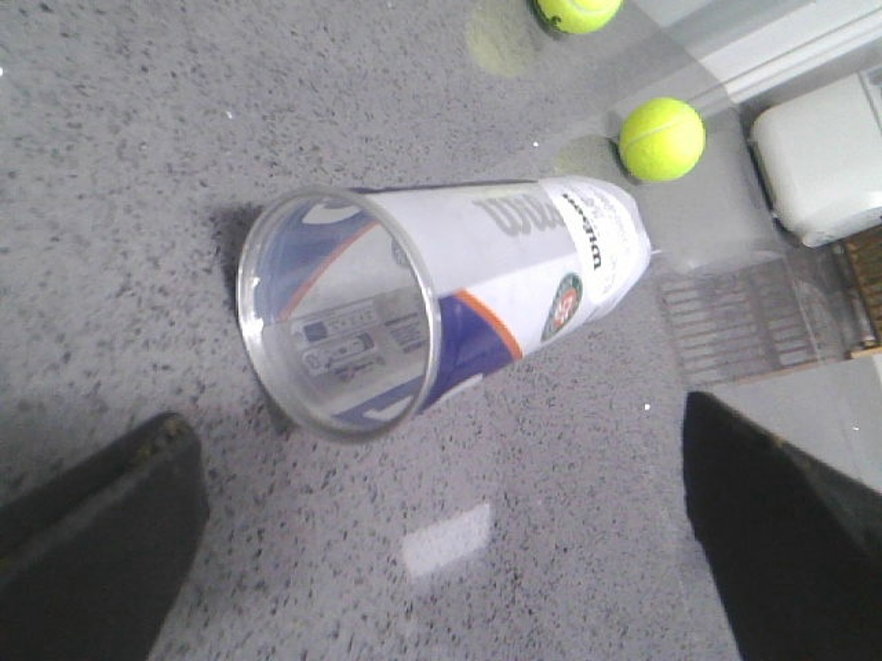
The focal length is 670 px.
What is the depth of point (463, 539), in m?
0.269
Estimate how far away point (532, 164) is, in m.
0.426
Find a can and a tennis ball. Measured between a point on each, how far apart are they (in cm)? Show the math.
Can: pixel (488, 295), depth ≈ 20.1 cm
Tennis ball: pixel (663, 134), depth ≈ 52.3 cm
Gap in the image plane ≈ 20.1 cm
Depth gap = 52.3 − 20.1 = 32.2 cm
Distance = √(gap in the image plane² + depth gap²) = √(20.1² + 32.2²) = 38.0 cm
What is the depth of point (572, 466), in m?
0.350
